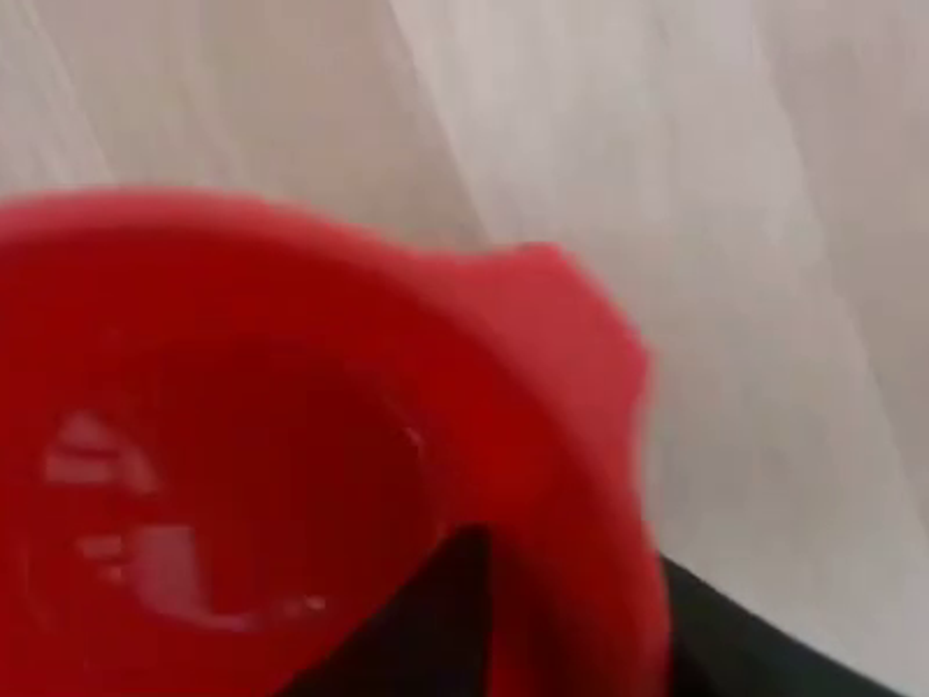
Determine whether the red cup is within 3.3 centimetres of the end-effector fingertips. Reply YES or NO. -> NO.
